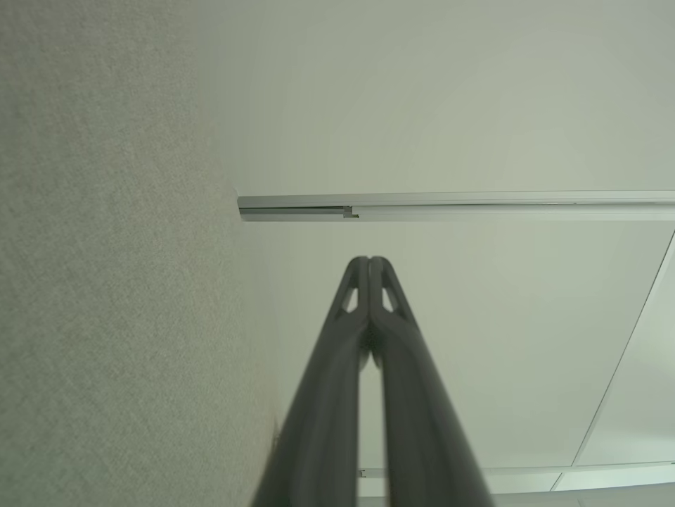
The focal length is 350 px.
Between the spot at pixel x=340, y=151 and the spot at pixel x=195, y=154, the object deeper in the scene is the spot at pixel x=340, y=151.
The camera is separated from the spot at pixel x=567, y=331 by 0.904 meters.
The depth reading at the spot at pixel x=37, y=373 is 0.178 meters.
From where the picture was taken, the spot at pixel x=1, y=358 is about 0.161 meters away.
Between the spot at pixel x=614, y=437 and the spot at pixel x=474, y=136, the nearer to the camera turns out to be the spot at pixel x=474, y=136.
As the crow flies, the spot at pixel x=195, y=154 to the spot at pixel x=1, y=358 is 0.216 meters.
